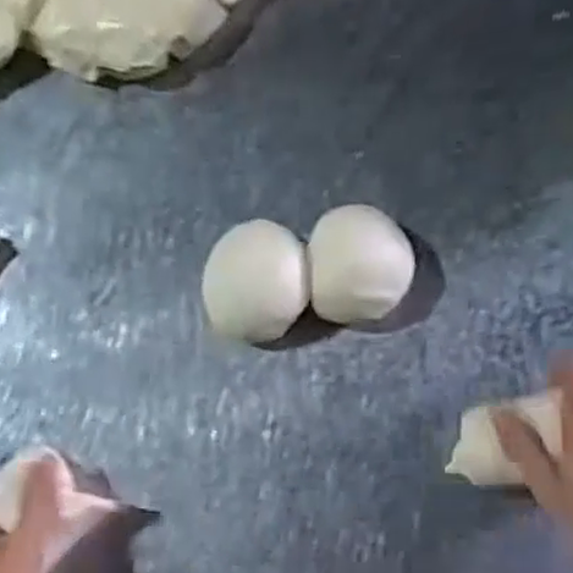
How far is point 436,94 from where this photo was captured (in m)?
0.629

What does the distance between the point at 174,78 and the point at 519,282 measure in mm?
301

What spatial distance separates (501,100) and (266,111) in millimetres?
176

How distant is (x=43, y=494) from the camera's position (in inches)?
19.60

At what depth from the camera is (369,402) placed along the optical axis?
569 mm

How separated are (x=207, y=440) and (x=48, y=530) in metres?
0.124

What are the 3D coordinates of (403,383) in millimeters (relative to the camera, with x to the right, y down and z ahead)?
(82, 68, 573)

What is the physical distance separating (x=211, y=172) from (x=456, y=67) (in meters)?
0.202

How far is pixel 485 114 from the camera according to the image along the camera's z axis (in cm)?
62.2

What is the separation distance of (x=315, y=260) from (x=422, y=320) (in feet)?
0.309

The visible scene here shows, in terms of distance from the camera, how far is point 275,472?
22.07 inches

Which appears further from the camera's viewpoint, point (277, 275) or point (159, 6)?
point (159, 6)

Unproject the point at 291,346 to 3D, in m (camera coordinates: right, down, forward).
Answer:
(0.003, 0.044, 0.587)

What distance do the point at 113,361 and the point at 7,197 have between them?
14.5cm

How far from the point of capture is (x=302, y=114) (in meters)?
0.630

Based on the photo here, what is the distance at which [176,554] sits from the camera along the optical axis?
1.796 feet

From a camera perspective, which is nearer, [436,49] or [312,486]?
[312,486]

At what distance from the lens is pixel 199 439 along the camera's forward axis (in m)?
0.566

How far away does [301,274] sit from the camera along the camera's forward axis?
0.542 m

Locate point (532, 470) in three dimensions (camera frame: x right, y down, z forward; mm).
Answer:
(152, 115, 505)

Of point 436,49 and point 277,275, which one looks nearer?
point 277,275
